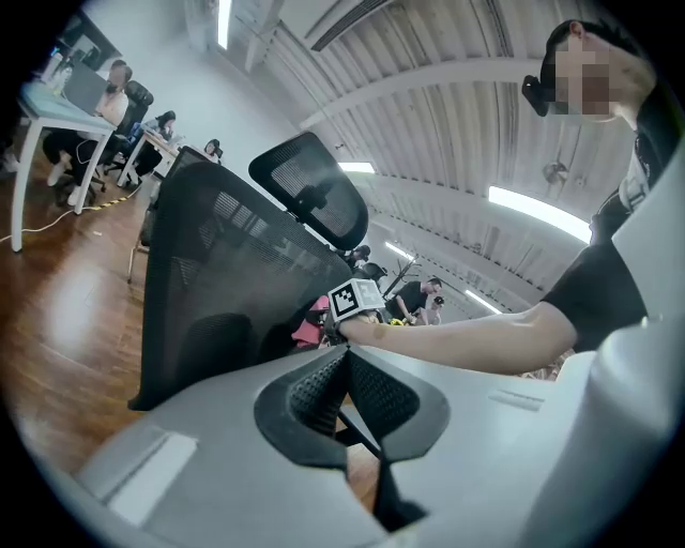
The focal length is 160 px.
Question: Estimate depth: the spot at pixel (399, 133).
1) 1.9 metres
2) 1.1 metres
Answer: 1) 1.9 metres

Question: Does the spot at pixel (400, 244) lie beyond 2 metres of the camera?
1) Yes
2) No
Answer: 1) Yes

Question: Please compute the straight-line distance between the spot at pixel (400, 244) and the spot at pixel (399, 133).
1) 1.5 metres
2) 3.1 metres
Answer: 2) 3.1 metres

Question: Is the spot at pixel (387, 221) nearer than 2.4 metres to the camera or not?
1) No
2) Yes
Answer: 1) No

Question: Depth of the spot at pixel (454, 195) from the viewer?
1) 4.8 metres
2) 1.4 metres
3) 2.1 metres
4) 3.2 metres
Answer: 3) 2.1 metres

Question: Find the depth of the spot at pixel (374, 142).
1) 2.4 metres
2) 0.6 metres
3) 1.2 metres
4) 0.3 metres
Answer: 1) 2.4 metres

